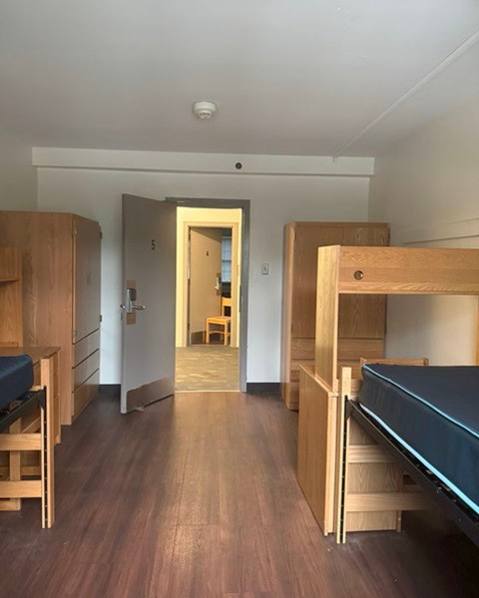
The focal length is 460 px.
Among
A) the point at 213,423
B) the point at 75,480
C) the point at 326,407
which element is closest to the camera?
the point at 326,407

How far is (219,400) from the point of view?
15.0ft

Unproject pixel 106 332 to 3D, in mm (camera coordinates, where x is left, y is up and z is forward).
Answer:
(1347, -338, 4684)

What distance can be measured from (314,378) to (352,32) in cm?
170

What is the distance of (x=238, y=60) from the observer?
245 cm

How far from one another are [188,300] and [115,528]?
5187 mm

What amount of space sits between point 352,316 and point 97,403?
2516mm

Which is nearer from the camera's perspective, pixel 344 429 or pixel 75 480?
pixel 344 429

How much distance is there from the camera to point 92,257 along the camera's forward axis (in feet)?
13.9

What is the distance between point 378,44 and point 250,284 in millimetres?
2815

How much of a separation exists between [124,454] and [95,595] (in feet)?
4.56

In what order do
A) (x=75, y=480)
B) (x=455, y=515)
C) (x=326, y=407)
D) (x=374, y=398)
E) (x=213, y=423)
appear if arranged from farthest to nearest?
(x=213, y=423) → (x=75, y=480) → (x=326, y=407) → (x=374, y=398) → (x=455, y=515)

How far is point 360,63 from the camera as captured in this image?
8.11 feet

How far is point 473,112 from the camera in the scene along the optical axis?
2.83 m

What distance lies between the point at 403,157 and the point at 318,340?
2219 millimetres

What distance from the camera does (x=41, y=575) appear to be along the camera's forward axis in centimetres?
194

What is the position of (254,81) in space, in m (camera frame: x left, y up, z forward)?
(-0.09, 1.28, 2.71)

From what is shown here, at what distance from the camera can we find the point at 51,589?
6.09 feet

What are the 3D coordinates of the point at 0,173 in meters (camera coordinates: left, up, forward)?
(1.91, 1.00, 3.70)

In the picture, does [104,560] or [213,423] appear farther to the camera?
[213,423]

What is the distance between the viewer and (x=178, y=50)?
2.35m

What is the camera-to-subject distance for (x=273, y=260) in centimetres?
478

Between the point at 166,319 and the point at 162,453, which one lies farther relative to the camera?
the point at 166,319
